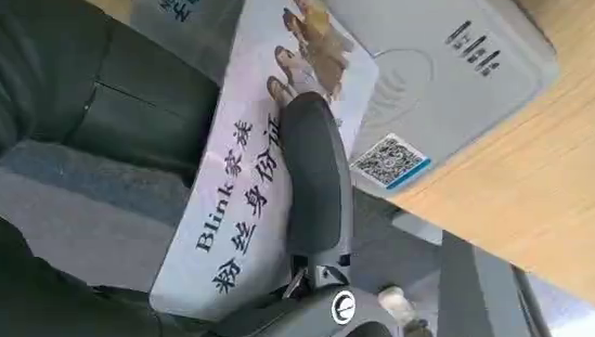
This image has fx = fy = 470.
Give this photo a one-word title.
Gripping
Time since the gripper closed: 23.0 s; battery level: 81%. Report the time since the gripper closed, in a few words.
23.0 s
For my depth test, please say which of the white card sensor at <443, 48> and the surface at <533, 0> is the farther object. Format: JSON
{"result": "surface at <533, 0>"}
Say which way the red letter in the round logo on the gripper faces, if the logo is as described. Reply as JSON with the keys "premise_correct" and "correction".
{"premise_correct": false, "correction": "The round logo on the gripper is black and white, not red."}
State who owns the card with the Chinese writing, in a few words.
Can't tell from the photo.
